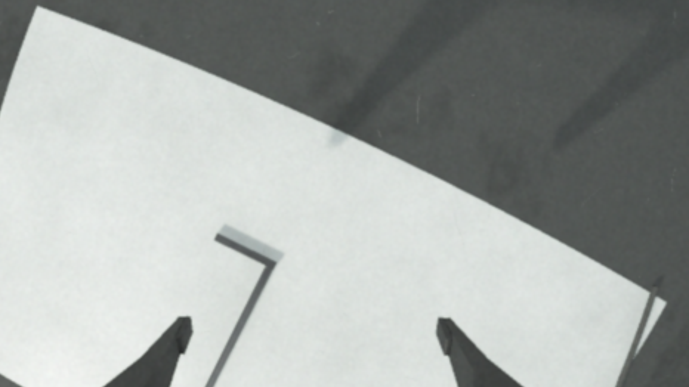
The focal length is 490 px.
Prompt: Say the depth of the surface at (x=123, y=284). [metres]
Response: I'd estimate 0.220 metres.

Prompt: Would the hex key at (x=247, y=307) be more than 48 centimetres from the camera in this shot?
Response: No

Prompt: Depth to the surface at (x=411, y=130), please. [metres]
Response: Approximately 0.217 metres.

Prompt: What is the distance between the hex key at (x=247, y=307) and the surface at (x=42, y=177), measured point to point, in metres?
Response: Around 0.121 metres, point to point.

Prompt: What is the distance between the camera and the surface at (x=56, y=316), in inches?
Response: 8.7 inches.

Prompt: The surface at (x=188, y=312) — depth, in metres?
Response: Approximately 0.225 metres.

